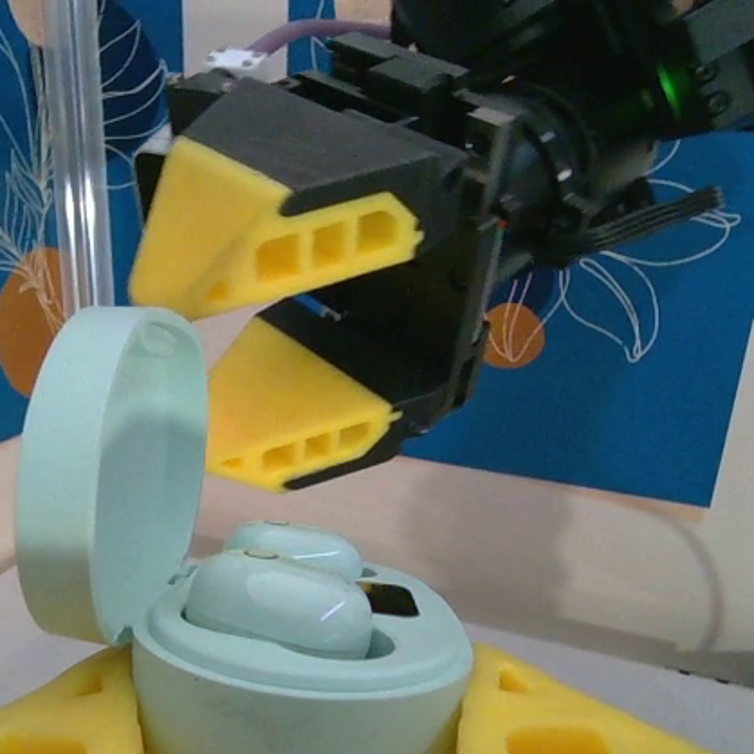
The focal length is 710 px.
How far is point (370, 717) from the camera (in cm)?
6.6
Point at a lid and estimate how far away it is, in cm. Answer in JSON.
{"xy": [89, 478], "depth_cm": 6.4}
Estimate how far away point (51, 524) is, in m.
0.065
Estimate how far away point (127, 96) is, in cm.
73.3
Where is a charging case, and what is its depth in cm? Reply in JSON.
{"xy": [282, 738], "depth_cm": 6.5}
